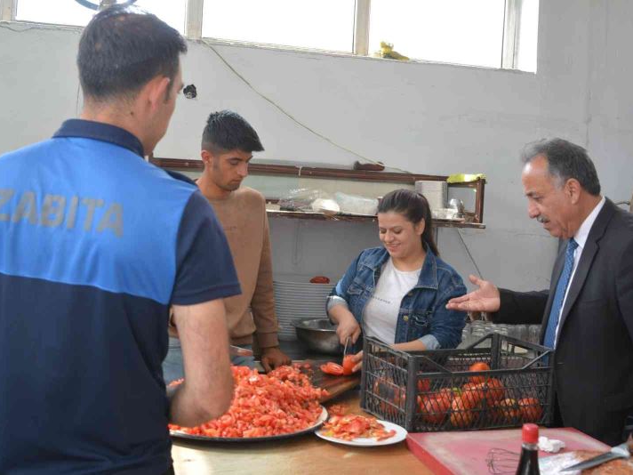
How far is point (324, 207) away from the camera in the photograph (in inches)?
180

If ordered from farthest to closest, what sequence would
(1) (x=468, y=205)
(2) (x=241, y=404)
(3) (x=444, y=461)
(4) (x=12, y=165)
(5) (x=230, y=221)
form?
(1) (x=468, y=205) > (5) (x=230, y=221) > (2) (x=241, y=404) > (3) (x=444, y=461) > (4) (x=12, y=165)

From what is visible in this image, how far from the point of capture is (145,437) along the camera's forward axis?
4.31 feet

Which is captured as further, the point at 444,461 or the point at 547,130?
the point at 547,130

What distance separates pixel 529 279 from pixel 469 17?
7.11 ft

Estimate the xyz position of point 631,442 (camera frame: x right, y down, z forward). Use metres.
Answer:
(0.85, 0.55, 1.88)

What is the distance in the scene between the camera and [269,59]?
4.96m

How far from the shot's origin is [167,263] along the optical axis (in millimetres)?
1215

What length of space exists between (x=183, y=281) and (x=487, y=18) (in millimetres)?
5106

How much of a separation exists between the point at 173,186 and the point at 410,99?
422 centimetres

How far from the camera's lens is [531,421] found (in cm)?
237

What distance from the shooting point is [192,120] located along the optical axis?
190 inches

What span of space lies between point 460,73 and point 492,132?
0.52 meters

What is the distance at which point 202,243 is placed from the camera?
1.25m

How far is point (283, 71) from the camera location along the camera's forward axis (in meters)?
4.99

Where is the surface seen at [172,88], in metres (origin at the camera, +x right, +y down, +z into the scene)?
(-0.28, -0.29, 1.37)

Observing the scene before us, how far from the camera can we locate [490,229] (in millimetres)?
5430

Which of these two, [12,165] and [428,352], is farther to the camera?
[428,352]

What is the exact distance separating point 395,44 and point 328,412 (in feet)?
12.1

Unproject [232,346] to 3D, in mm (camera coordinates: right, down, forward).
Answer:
(-370, 479, 3055)

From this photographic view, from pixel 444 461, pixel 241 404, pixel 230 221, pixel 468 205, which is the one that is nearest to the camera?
pixel 444 461

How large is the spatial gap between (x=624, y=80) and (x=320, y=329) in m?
3.49

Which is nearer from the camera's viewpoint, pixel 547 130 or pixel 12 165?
pixel 12 165
